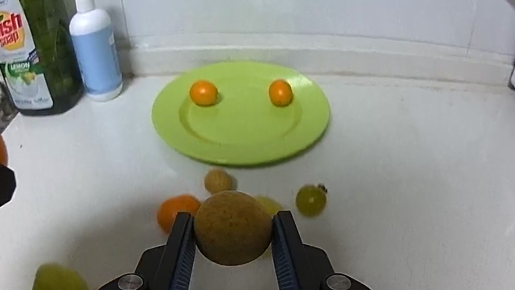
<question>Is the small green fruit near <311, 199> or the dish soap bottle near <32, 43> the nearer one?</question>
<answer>The small green fruit.</answer>
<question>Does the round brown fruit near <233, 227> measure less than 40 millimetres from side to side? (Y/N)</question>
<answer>Y.</answer>
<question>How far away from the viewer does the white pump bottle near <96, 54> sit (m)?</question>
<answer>0.411 metres.</answer>
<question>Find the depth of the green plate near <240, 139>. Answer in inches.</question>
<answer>14.8 inches.</answer>
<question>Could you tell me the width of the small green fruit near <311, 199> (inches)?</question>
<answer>1.2 inches.</answer>
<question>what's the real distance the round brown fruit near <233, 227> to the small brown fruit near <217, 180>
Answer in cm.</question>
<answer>20.0 centimetres.</answer>
